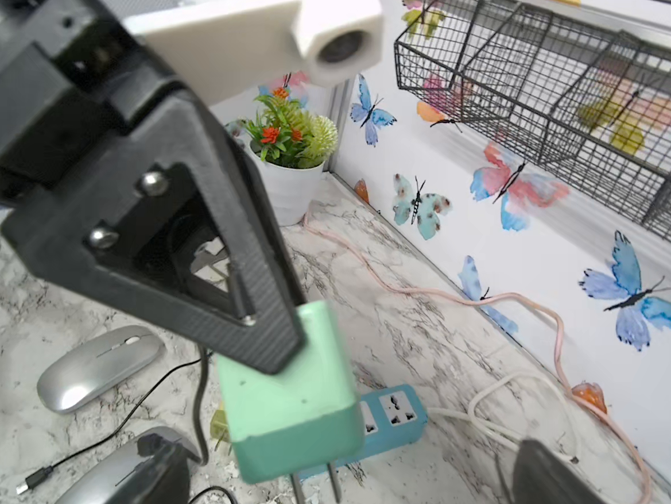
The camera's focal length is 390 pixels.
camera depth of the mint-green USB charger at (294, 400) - 11.4 centimetres
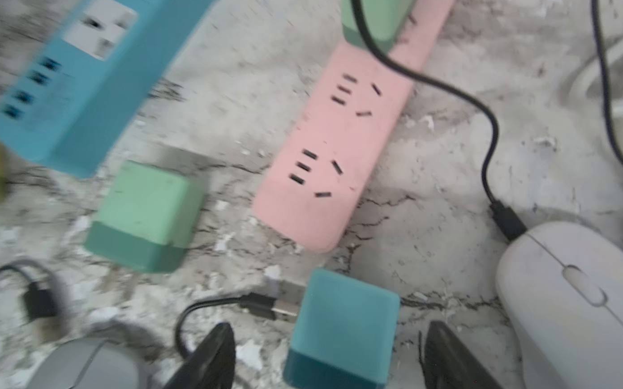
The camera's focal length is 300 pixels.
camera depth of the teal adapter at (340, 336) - 12.6 centimetres
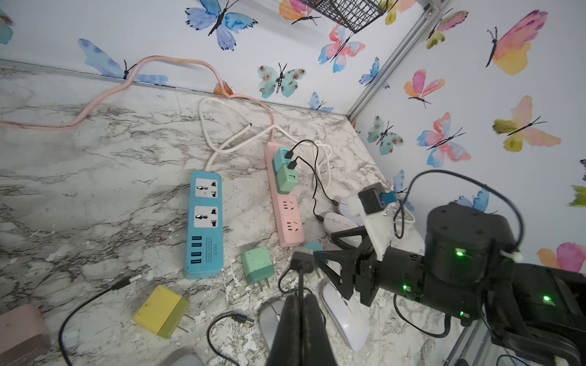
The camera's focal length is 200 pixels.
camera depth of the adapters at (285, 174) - 39.5 centimetres
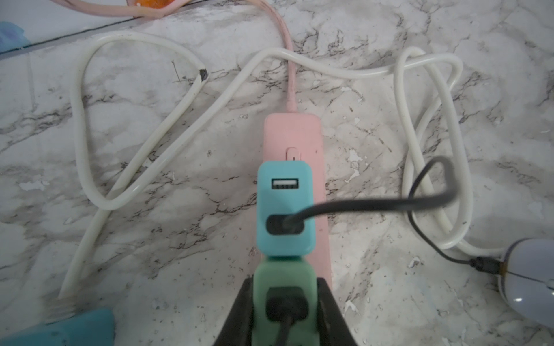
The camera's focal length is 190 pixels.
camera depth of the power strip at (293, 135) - 13.5 centimetres
